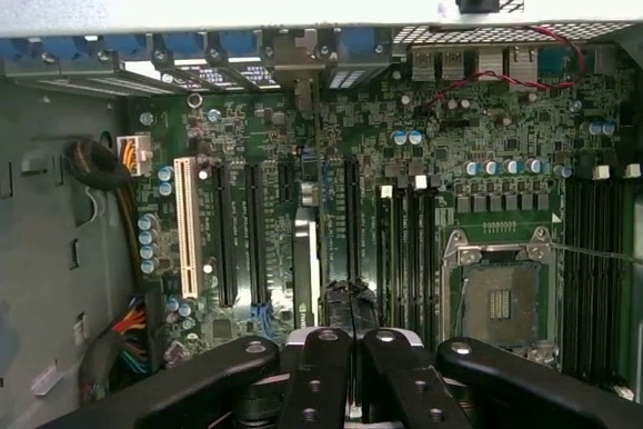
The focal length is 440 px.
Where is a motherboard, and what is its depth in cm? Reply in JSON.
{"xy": [419, 196], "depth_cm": 27.6}
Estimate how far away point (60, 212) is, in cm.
20.6
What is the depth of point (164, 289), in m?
0.28
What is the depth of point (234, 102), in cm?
27.0
